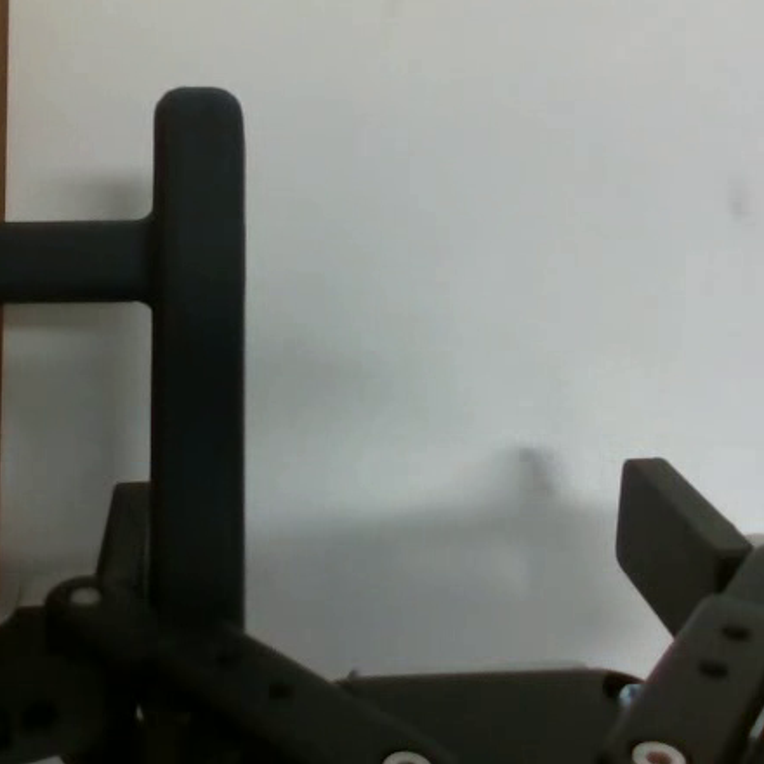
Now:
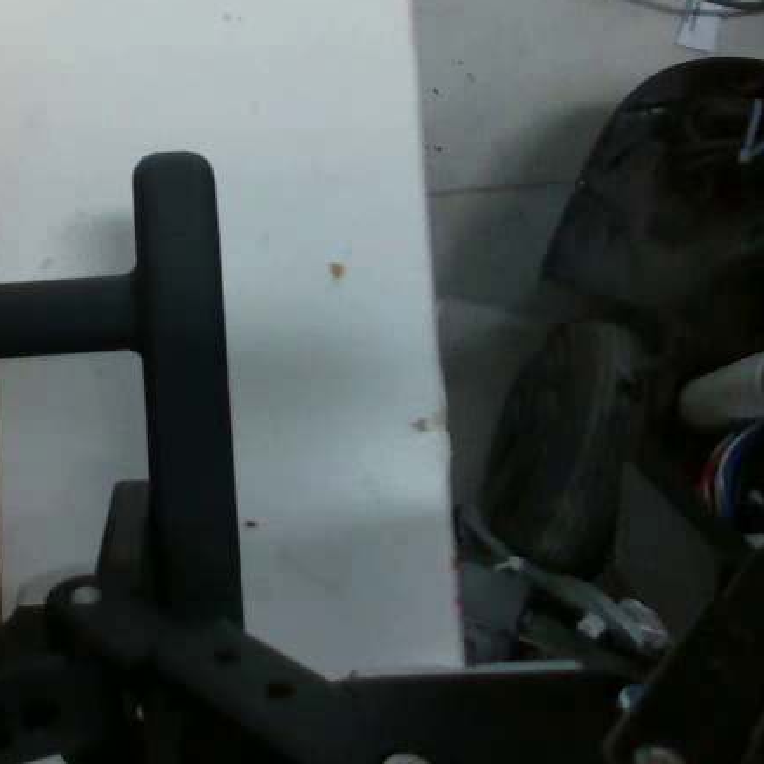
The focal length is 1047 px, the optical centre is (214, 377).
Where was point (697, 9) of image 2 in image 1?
out of view
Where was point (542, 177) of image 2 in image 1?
out of view
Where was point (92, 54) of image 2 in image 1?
out of view
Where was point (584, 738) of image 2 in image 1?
on the gripper
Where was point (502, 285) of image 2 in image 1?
out of view
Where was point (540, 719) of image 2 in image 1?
on the gripper
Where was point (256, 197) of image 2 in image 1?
out of view
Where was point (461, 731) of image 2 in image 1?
on the gripper
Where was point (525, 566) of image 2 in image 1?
out of view
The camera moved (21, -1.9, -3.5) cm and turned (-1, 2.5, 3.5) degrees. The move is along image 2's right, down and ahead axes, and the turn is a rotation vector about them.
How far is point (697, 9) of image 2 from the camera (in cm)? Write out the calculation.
Same point in image 1: out of view, so can't triangulate
Depth ≈ 69.6 cm
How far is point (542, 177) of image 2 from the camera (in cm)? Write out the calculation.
Same point in image 1: out of view, so can't triangulate
Depth ≈ 68.9 cm
